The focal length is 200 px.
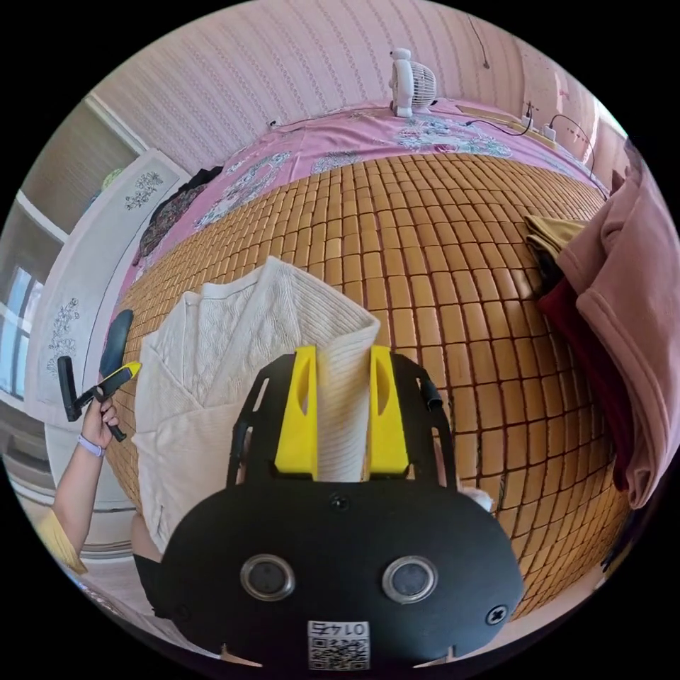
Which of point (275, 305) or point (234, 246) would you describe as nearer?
point (275, 305)

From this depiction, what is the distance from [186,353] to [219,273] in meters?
0.15

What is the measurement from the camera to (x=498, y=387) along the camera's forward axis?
13.4cm

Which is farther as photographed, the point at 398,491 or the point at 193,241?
the point at 193,241

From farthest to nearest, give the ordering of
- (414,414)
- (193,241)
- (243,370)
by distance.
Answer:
(193,241) > (243,370) > (414,414)

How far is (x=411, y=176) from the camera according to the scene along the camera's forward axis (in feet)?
0.78

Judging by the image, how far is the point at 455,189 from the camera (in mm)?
205

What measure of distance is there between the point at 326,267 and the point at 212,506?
23.0cm

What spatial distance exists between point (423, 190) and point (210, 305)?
1.167 feet

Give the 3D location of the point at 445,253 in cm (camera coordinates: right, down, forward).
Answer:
(11.2, -10.0, 18.4)

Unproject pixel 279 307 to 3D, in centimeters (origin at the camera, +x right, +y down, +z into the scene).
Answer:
(-7.0, -4.3, 21.4)

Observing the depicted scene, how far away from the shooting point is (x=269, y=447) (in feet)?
0.21

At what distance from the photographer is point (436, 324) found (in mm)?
165

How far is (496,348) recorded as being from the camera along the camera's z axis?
0.14m

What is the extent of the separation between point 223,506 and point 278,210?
395 millimetres

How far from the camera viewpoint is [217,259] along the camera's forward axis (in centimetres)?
31.4

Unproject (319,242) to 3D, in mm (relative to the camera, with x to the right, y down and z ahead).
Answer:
(-28, -135, 238)

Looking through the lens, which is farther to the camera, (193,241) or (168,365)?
(193,241)

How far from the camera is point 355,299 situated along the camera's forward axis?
0.644 ft

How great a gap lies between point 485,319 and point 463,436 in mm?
105

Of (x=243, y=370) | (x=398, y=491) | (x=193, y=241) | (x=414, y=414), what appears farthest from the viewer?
(x=193, y=241)

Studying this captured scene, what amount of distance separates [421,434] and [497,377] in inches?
4.87

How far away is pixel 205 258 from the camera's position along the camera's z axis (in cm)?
33.7
